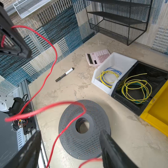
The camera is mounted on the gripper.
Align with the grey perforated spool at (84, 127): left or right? right
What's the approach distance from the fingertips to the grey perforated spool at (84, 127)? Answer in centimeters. 22.6 cm
